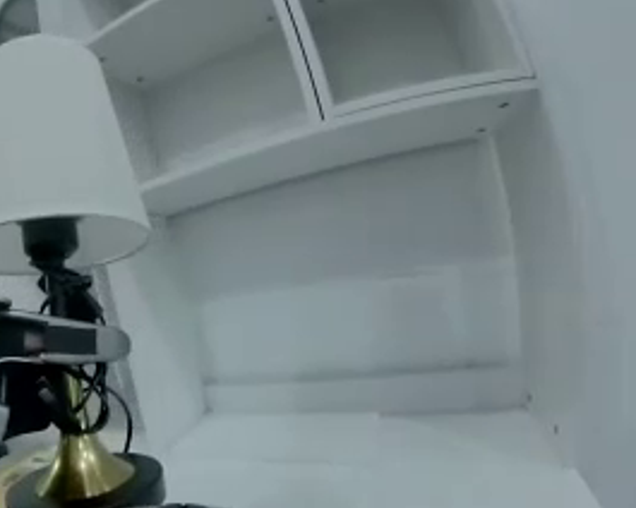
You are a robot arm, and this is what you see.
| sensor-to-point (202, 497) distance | 47.1 centimetres. |
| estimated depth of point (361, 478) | 52.0 centimetres. |
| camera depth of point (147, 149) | 80.0 centimetres. |
